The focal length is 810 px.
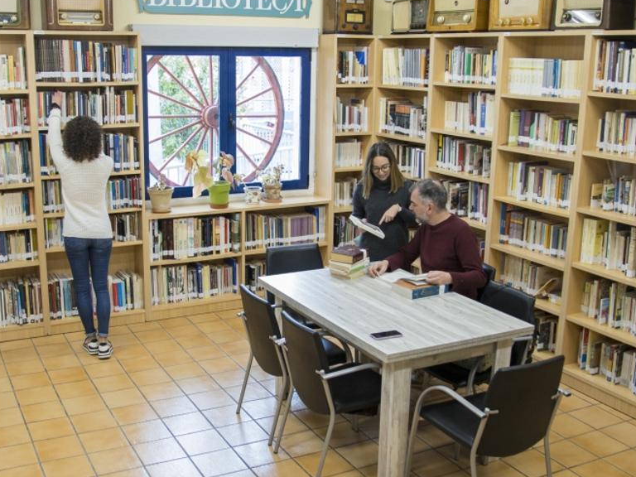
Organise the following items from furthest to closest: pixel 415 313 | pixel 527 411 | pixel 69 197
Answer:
pixel 69 197 → pixel 415 313 → pixel 527 411

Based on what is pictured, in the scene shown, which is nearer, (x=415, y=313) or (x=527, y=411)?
(x=527, y=411)

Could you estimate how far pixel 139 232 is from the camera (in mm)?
6543

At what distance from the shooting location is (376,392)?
426cm

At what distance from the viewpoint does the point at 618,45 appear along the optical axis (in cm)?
504

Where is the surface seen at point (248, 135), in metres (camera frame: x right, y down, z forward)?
(-0.63, -0.93, 7.27)

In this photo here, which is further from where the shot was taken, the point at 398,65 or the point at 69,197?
the point at 398,65

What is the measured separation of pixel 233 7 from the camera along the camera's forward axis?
679 centimetres

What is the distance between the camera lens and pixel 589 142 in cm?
526

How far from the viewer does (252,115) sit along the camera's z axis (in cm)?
724

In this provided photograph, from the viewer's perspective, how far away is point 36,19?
6.03 metres

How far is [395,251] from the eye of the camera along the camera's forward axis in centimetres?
566

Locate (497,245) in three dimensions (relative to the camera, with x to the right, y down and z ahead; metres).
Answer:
(1.32, 0.05, 6.05)

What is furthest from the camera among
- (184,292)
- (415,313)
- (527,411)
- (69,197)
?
(184,292)

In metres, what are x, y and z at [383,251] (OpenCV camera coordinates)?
(0.45, 0.09, 5.69)

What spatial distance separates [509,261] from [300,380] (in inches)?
99.4

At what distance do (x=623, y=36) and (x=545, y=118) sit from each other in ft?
2.41

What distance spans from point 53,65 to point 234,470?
11.0 feet

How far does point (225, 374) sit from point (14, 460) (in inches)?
63.5

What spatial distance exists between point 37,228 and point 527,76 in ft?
12.3

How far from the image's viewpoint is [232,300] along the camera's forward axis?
698 centimetres

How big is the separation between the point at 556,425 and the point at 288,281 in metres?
1.85
